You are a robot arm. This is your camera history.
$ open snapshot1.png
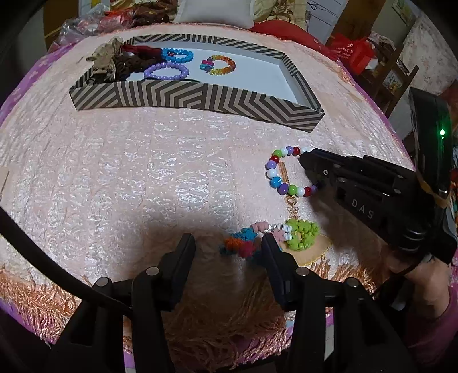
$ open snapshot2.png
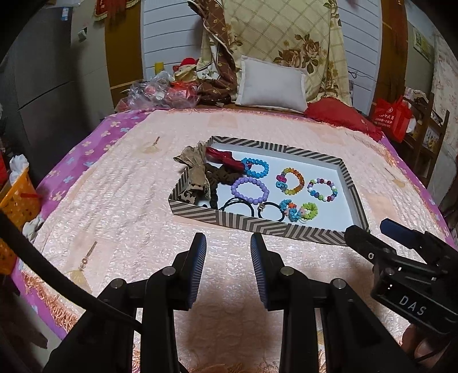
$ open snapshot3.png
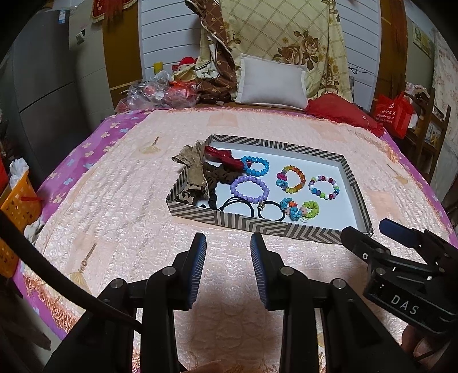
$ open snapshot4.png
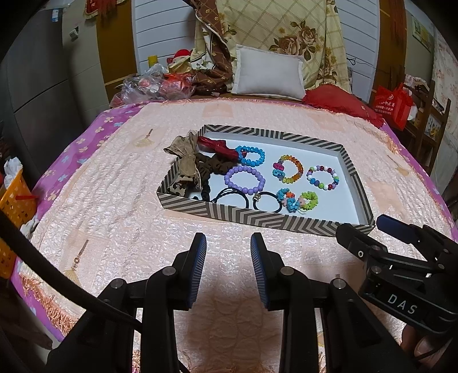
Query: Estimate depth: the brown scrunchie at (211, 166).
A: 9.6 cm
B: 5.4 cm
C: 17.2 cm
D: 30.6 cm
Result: D
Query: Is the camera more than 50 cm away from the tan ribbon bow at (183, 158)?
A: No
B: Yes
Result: A
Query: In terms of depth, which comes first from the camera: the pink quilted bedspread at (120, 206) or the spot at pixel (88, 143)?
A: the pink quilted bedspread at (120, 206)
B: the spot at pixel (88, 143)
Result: A
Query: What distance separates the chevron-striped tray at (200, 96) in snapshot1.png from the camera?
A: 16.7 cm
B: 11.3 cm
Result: A
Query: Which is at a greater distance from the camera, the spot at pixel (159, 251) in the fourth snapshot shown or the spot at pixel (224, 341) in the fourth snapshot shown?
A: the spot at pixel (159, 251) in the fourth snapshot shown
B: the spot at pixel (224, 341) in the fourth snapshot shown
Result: A
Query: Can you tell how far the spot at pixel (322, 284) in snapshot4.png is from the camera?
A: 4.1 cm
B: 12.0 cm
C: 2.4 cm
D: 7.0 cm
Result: D
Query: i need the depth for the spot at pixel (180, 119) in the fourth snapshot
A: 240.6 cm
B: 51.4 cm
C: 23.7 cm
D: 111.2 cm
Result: B
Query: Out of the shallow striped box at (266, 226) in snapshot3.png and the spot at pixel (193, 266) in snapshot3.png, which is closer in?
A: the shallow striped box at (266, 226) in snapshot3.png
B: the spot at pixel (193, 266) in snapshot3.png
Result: B
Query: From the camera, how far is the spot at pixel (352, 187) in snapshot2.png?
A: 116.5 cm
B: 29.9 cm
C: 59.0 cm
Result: B
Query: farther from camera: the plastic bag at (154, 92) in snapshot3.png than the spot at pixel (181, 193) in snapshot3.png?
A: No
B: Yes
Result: B
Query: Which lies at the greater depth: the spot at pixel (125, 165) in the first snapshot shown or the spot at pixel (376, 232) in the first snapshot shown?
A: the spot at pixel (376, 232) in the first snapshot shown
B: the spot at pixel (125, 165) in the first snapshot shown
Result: B
